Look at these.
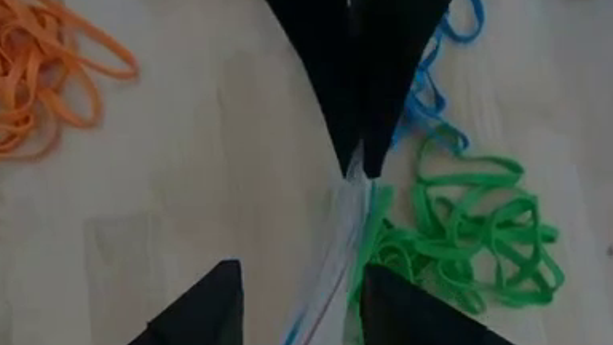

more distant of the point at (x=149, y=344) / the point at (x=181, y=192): The point at (x=181, y=192).
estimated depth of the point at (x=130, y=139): 295 mm.
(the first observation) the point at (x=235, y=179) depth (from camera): 301 mm.
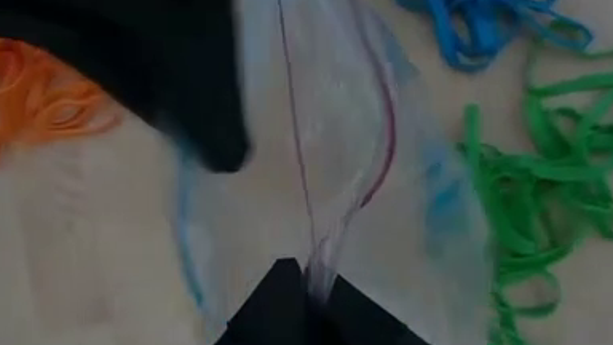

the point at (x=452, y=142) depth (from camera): 275 mm.
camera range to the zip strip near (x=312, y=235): 271 mm.
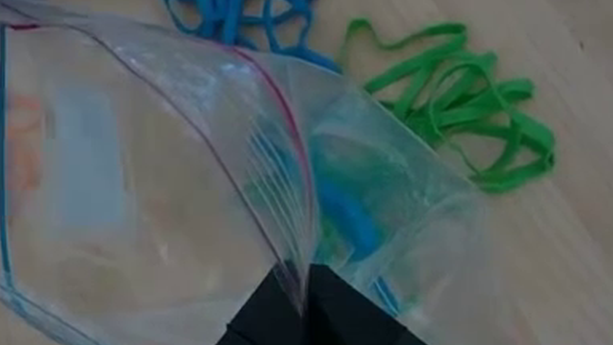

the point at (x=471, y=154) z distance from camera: 259 mm.
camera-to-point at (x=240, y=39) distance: 289 mm.
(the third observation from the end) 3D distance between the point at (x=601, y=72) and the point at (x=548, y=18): 49 mm.
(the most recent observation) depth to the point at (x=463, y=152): 259 mm.
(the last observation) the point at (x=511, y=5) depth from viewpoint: 272 mm.
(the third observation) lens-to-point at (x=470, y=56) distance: 266 mm.
